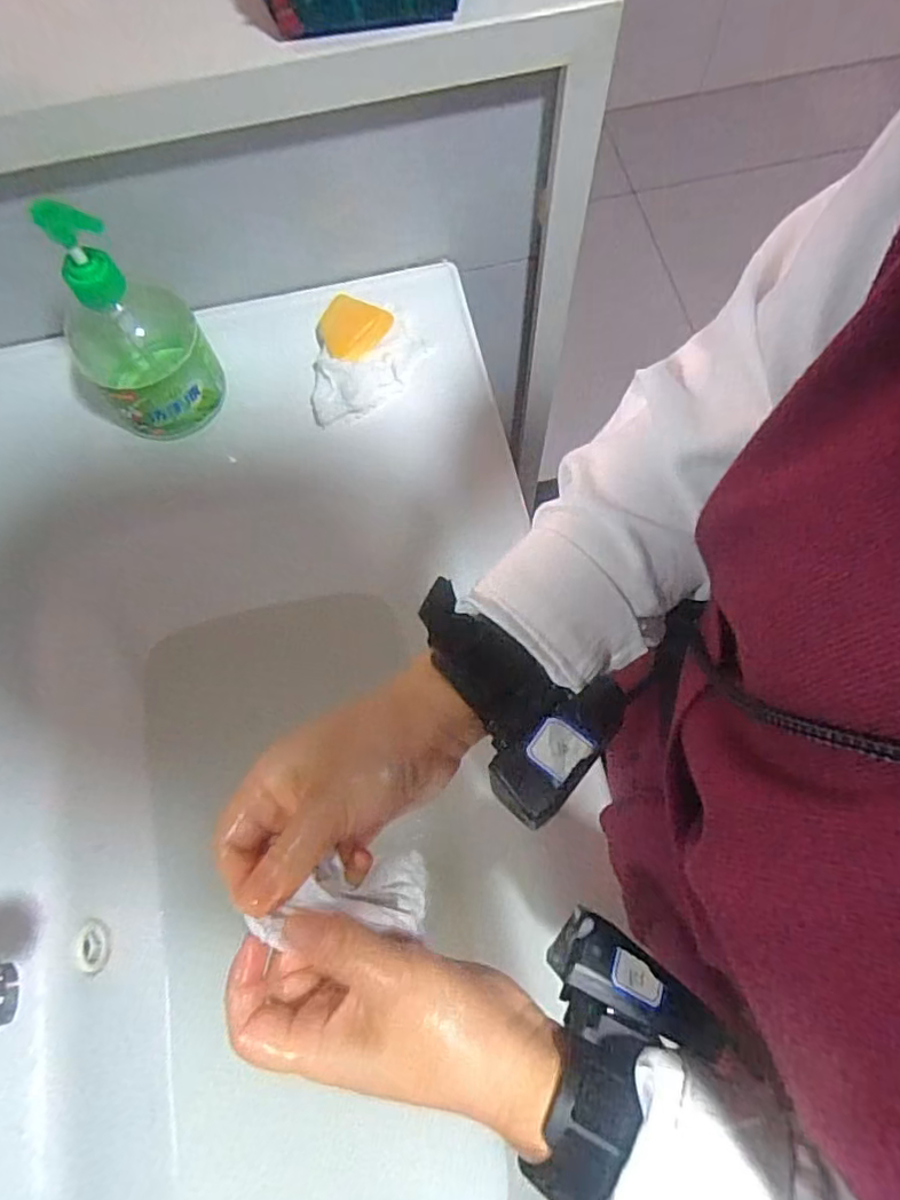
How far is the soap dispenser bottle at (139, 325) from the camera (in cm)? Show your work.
Opposite edges: (54, 199), (174, 439)
Physical span ≈ 17.9 cm
Span in the image = sqrt((174 - 54)^2 + (439 - 199)^2) = 268 px
Focal length ≈ 650 px
Distance = focal length * physical span / span in the image = 650 * 17.9 / 268 = 43.4 cm
